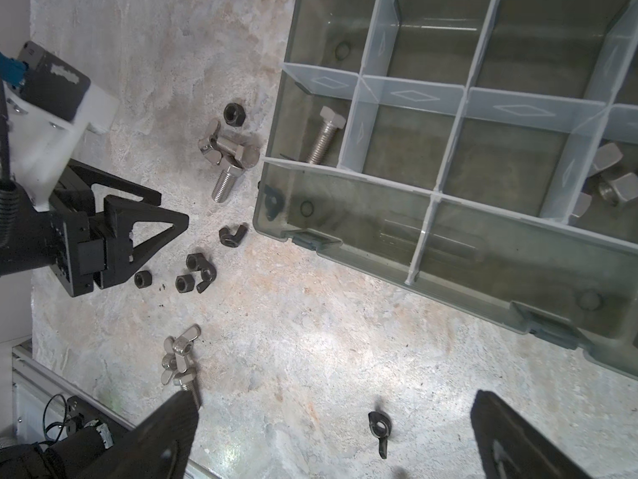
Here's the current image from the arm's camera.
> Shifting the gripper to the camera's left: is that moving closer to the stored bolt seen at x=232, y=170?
Yes.
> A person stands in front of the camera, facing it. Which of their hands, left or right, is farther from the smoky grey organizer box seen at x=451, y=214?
Right.
